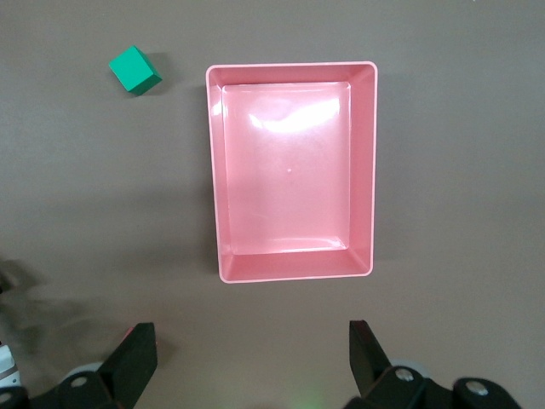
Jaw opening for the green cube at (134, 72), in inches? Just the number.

2.1

